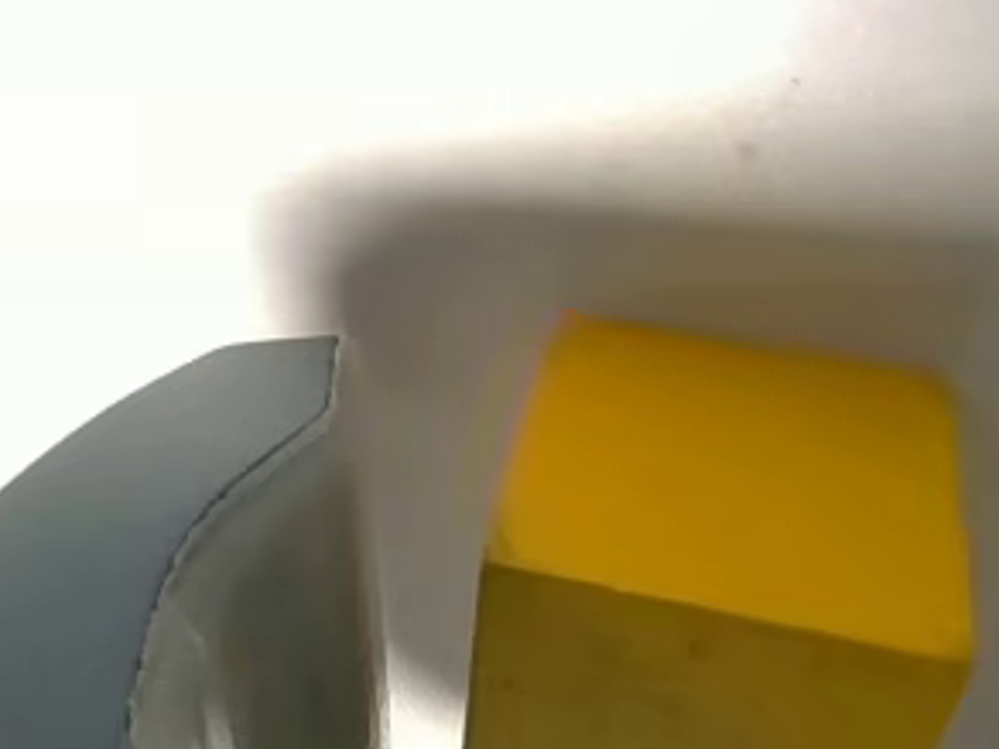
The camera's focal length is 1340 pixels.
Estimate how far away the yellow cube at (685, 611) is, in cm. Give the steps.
True span ~ 3.9 cm
Endpoints: (484, 575), (969, 663)
Span in pixels = sqrt((969 - 484)**2 + (663 - 575)**2) = 493 px
Depth = focal length * true span / span in pixels = 1340 * 3.9 / 493 = 10.6 cm
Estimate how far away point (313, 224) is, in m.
0.15
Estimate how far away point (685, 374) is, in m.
0.13
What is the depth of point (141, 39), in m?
0.14
